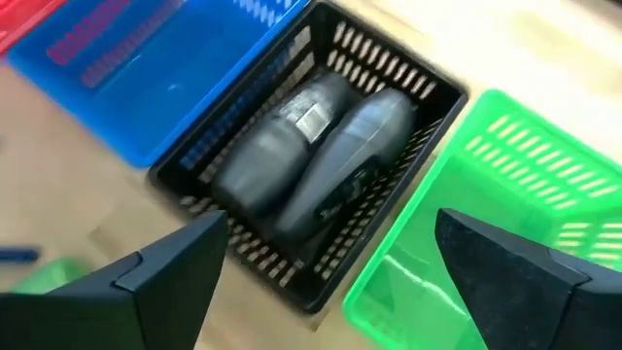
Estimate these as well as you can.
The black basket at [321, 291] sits 153 mm from the camera.
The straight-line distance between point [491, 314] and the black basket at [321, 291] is 85 mm.
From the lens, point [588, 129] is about 237 mm away.
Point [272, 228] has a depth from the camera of 176 mm.
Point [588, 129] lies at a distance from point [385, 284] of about 195 mm.
